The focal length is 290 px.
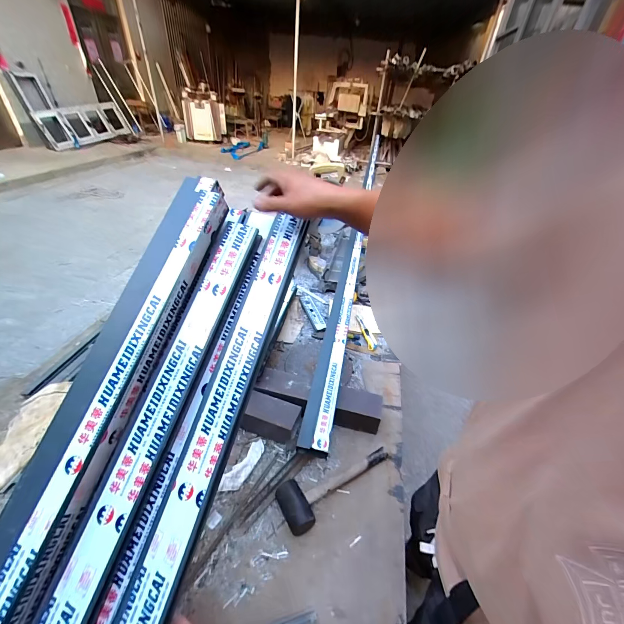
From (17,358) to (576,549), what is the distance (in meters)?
2.59

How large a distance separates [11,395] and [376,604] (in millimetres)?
1081

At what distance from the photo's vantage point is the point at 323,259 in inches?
56.84

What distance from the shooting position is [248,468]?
0.74m

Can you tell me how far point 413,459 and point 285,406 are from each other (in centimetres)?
98.1

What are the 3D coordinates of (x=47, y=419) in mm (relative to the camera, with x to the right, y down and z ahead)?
(-699, 283, 765)

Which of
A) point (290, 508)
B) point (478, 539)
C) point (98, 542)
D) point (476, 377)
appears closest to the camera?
point (478, 539)

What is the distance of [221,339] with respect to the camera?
1.623 ft

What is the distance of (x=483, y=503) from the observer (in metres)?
0.31

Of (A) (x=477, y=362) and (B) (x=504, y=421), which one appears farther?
(A) (x=477, y=362)

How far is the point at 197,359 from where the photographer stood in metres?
0.45

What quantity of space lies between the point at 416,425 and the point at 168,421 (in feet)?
4.88

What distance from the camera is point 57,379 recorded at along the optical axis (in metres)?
0.90

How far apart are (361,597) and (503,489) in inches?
18.79

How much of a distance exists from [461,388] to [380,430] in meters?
1.19

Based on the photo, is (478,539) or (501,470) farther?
(478,539)

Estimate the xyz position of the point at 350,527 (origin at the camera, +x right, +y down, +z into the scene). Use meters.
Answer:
(0.086, 0.486, 0.654)

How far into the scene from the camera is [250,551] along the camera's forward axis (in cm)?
61.4

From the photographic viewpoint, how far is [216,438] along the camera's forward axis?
1.441ft

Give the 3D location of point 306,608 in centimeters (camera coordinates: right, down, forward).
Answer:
(-1.0, 55.9, 54.7)

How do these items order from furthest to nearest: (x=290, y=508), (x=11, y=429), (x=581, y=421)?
1. (x=11, y=429)
2. (x=290, y=508)
3. (x=581, y=421)

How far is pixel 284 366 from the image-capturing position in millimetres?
1015

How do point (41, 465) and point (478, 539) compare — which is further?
point (41, 465)
